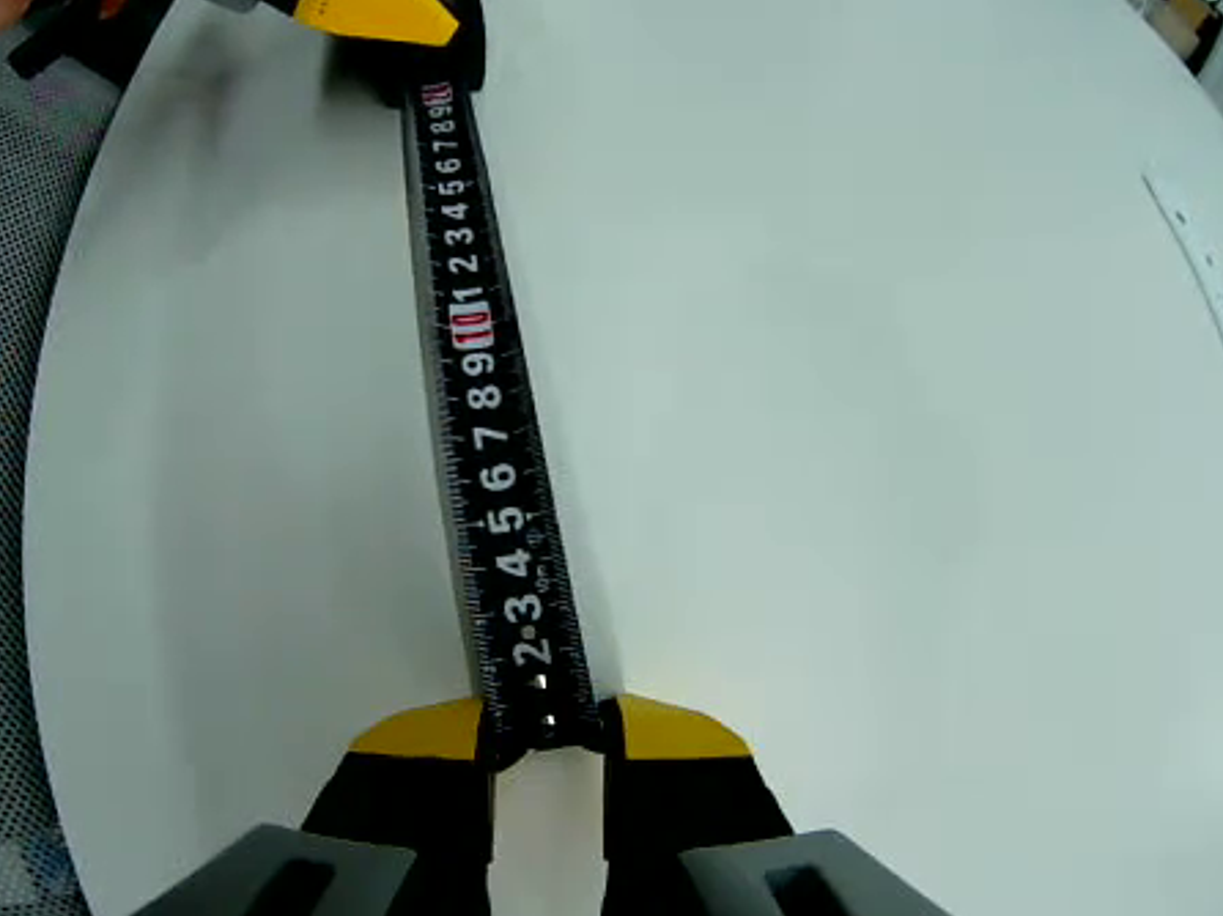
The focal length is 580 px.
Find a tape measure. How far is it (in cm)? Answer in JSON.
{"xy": [505, 547], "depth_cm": 11.8}
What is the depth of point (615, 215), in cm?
16.4
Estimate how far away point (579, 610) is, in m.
0.13
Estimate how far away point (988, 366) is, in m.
0.14
